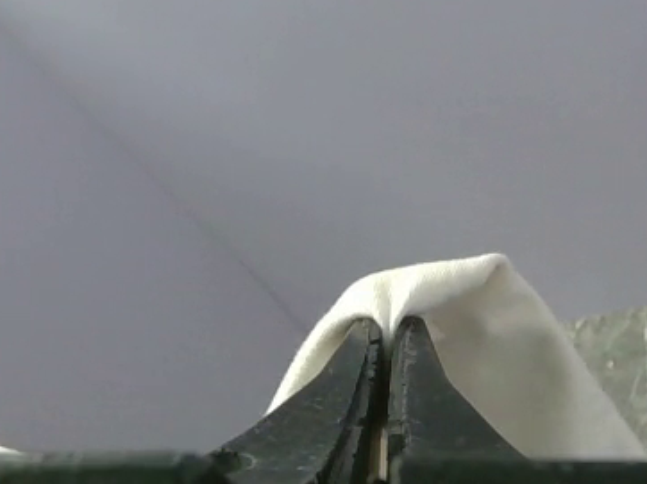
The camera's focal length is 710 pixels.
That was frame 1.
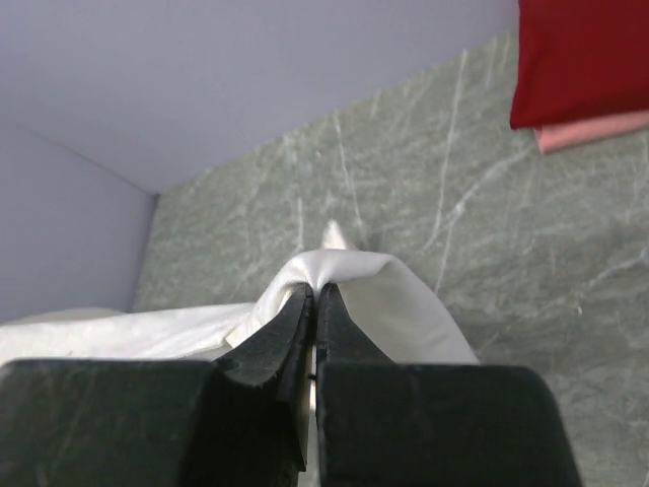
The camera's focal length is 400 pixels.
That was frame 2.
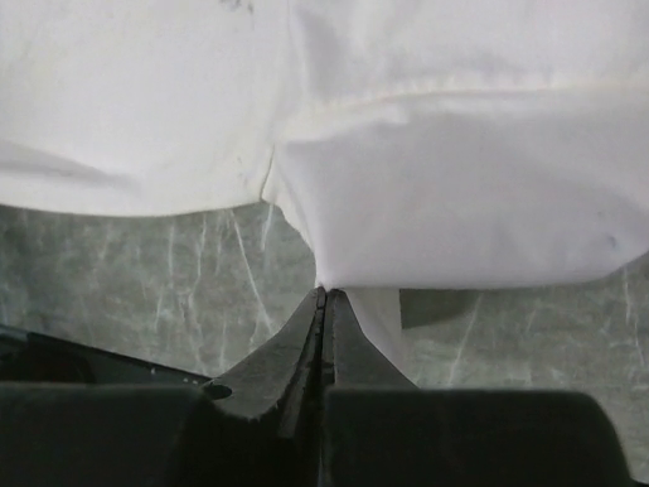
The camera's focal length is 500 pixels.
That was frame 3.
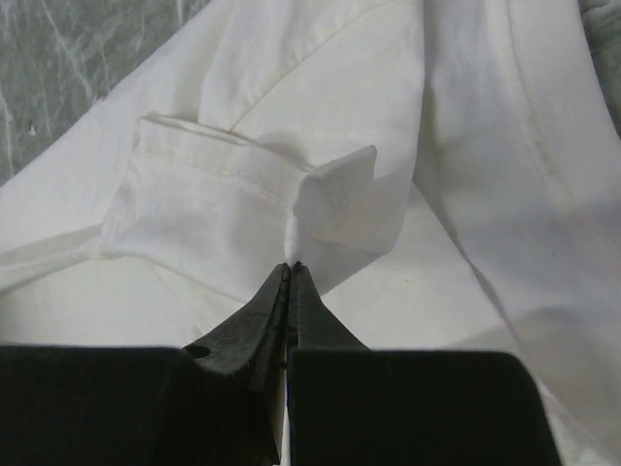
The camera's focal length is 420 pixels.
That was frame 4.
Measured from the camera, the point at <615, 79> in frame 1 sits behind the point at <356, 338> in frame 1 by 54 cm.
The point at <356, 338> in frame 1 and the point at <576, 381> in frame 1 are 7 cm apart.
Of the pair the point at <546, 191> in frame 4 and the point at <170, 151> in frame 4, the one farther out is the point at <170, 151> in frame 4.
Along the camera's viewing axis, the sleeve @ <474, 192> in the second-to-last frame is 19 cm out.
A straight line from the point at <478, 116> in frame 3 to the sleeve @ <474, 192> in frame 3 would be 3 cm long.
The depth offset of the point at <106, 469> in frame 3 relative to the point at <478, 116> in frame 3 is -16 cm.
